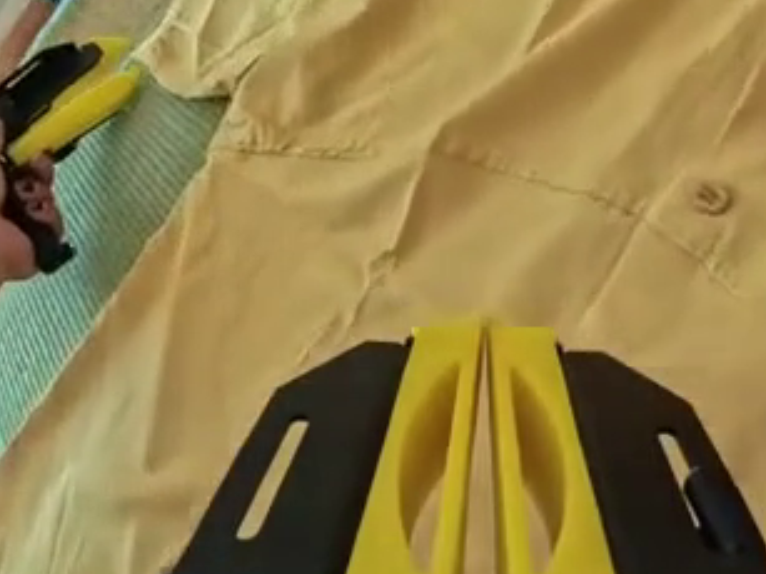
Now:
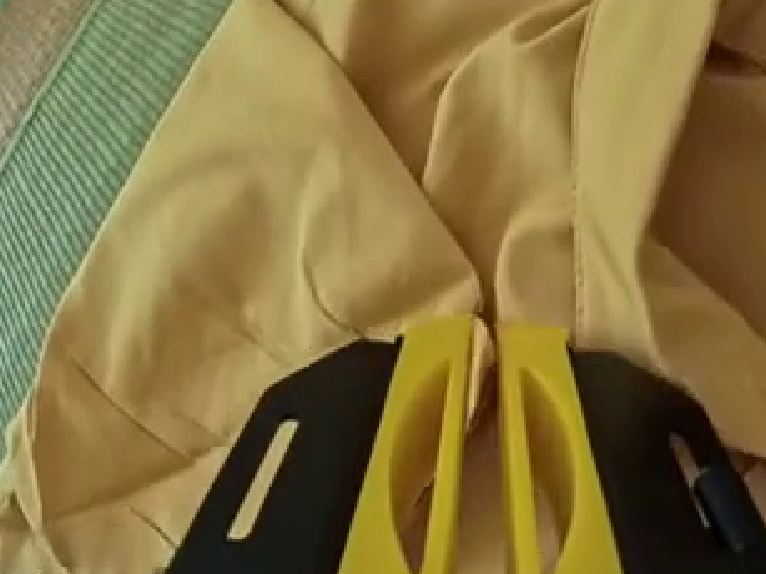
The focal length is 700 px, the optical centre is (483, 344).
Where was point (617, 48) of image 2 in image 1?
out of view
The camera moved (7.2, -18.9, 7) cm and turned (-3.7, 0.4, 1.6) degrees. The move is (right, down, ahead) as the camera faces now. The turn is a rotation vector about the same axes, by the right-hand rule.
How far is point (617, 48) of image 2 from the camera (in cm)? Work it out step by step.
Same point in image 1: out of view, so can't triangulate
Estimated depth ≈ 15.0 cm
